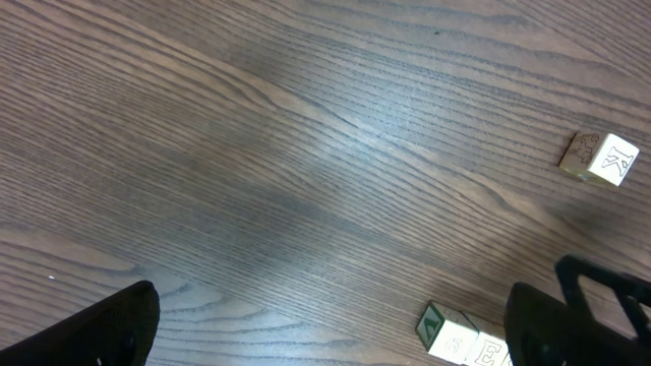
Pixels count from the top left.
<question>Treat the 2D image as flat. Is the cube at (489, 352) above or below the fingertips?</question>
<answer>below</answer>
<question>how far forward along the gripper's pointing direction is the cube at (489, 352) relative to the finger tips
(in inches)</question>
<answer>3.9 in</answer>
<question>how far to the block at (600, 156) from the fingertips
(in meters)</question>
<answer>0.248 m</answer>
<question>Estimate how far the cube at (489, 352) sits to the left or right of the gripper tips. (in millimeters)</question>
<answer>right by 126 mm</answer>
